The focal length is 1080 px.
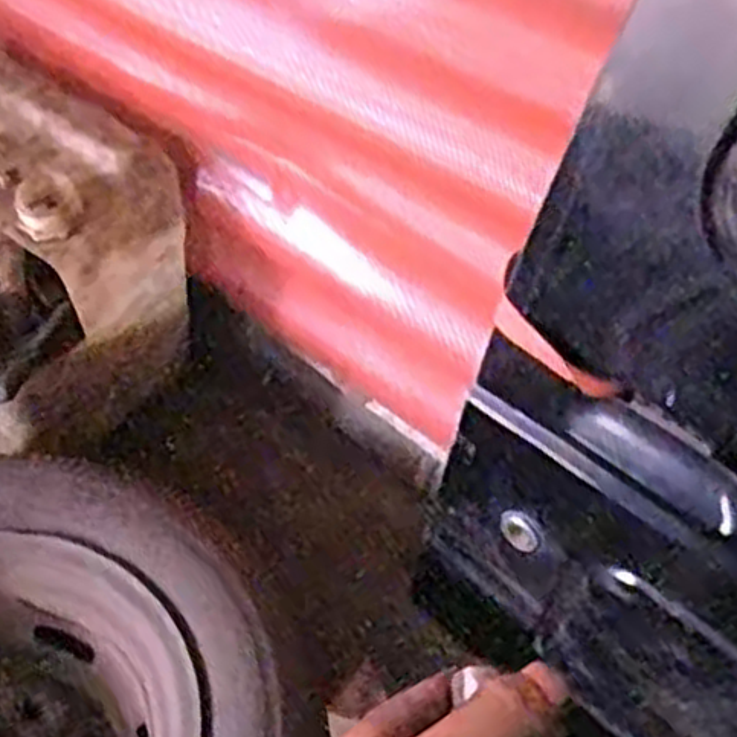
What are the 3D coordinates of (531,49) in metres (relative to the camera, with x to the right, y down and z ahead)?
(0.099, -0.198, 0.699)

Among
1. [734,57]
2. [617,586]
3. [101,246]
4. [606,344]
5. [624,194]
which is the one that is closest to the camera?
[734,57]

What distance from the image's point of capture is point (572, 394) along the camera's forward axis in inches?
27.71

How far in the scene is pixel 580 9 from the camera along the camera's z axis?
0.66m

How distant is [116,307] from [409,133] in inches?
11.23

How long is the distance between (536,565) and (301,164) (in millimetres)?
364

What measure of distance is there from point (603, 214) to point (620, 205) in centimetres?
1.2

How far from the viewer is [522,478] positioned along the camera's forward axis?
2.572 ft

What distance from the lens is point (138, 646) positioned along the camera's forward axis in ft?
2.81

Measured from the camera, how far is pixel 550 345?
2.264 ft

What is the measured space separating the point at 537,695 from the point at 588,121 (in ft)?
1.12

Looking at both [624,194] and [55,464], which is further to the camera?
[55,464]

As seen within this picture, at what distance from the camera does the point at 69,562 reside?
2.769 ft

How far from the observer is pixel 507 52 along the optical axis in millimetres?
712

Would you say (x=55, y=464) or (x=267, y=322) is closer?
(x=55, y=464)

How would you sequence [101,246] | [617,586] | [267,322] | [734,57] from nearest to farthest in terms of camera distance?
[734,57] → [617,586] → [101,246] → [267,322]

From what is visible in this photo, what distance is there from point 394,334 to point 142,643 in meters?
0.34

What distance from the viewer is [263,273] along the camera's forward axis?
97.3 centimetres

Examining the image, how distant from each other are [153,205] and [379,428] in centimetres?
29.9

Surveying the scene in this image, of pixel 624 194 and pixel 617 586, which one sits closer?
pixel 624 194

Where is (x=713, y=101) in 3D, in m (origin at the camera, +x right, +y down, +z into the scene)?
(0.159, -0.125, 0.537)

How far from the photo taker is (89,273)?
2.767 feet

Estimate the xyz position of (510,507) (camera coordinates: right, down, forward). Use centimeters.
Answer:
(10.1, 10.1, 80.1)
